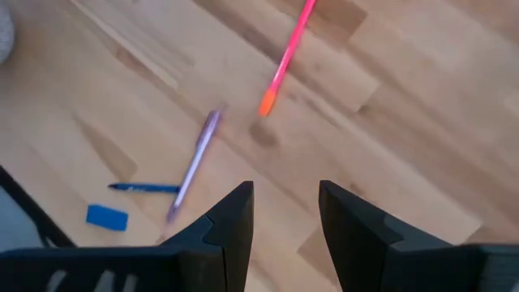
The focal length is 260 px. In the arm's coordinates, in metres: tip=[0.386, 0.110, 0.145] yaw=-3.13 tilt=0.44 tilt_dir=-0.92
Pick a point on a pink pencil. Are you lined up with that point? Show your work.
Pink pencil: pixel (271, 96)
Going straight down, the gripper lands at: (317, 163)
Gap right in the picture ≈ -0.045 m
Gap up in the picture ≈ 0.066 m
Picture right, in the arm's axes = (cos(yaw), sin(yaw)) = (cos(-3.13), sin(-3.13)) = (-1.000, -0.012)
Picture up, in the arm's axes = (-sin(yaw), cos(yaw)) = (0.012, -1.000)
Move = gap right × picture right + gap up × picture up = -0.045 × (-1.000, -0.012) + 0.066 × (0.012, -1.000) = (0.046, -0.065) m
New position = tip + move = (0.386, 0.110) + (0.046, -0.065) = (0.432, 0.045) m
Length of the move = √(0.046² + (-0.065)²) = 0.080 m
Lined up (within 0.02 m)? 0.080 ≥ 0.02, so no
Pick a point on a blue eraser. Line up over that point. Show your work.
Blue eraser: pixel (105, 217)
Going straight down, the gripper lands at: (317, 163)
Gap right in the picture ≈ -0.240 m
Gap up in the picture ≈ -0.068 m
Picture right, in the arm's axes = (cos(yaw), sin(yaw)) = (cos(-3.13), sin(-3.13)) = (-1.000, -0.012)
Picture up, in the arm's axes = (-sin(yaw), cos(yaw)) = (0.012, -1.000)
Move = gap right × picture right + gap up × picture up = -0.240 × (-1.000, -0.012) + (-0.068) × (0.012, -1.000) = (0.239, 0.071) m
New position = tip + move = (0.386, 0.110) + (0.239, 0.071) = (0.625, 0.181) m
Length of the move = √(0.239² + 0.071²) = 0.249 m
Lined up to begin with (within 0.02 m)? 0.249 ≥ 0.02, so no
